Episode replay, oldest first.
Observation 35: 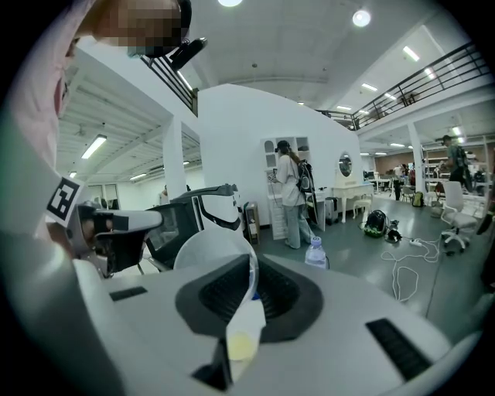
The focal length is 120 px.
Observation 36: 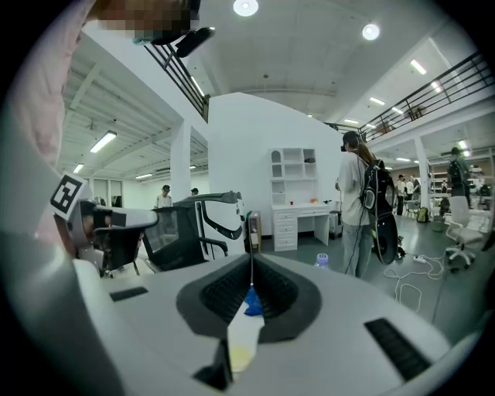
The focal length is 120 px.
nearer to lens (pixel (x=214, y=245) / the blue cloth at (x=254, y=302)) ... The blue cloth at (x=254, y=302)
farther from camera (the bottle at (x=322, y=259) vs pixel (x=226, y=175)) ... Pixel (x=226, y=175)
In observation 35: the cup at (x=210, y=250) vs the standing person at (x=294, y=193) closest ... The cup
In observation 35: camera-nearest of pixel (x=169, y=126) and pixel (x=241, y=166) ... Pixel (x=169, y=126)
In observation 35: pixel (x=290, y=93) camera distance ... 4.29 m
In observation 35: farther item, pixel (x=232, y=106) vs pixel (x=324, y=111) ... Pixel (x=324, y=111)
